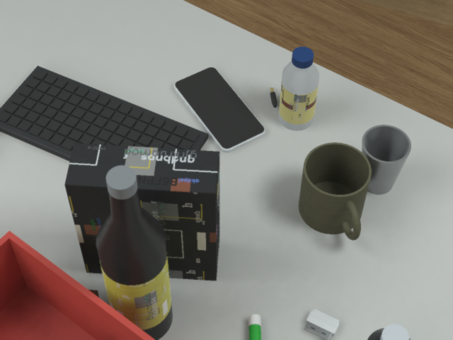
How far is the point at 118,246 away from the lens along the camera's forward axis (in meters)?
0.904

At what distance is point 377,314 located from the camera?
3.585 feet

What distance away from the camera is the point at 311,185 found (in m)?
1.104

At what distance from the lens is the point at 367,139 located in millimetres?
1169

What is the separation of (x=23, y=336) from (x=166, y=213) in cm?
25.2

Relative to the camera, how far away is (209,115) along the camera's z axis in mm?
1280

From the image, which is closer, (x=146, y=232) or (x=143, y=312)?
(x=146, y=232)

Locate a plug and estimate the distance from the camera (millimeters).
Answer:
(321, 324), 1074 millimeters

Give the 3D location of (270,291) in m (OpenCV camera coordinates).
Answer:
(0.057, 0.158, 1.112)

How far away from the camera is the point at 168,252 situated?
1.070 meters

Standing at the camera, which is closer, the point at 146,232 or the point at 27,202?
the point at 146,232

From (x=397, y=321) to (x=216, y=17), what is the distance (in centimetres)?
60.4

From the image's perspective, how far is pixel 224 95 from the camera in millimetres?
1303

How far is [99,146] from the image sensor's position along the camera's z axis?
3.275 feet

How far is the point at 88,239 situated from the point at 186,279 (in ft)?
0.483

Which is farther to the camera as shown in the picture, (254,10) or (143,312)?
(254,10)

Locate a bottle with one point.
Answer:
[299,91]

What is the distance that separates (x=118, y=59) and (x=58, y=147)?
0.665ft

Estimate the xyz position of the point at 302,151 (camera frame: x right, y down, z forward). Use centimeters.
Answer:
(11.1, -2.6, 125.0)
